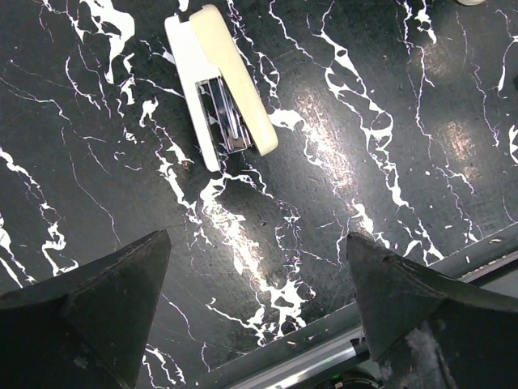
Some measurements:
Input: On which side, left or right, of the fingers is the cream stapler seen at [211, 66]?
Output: left
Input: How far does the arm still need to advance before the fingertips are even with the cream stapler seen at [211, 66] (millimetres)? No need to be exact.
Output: approximately 118 millimeters
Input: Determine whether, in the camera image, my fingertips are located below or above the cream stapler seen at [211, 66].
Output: below
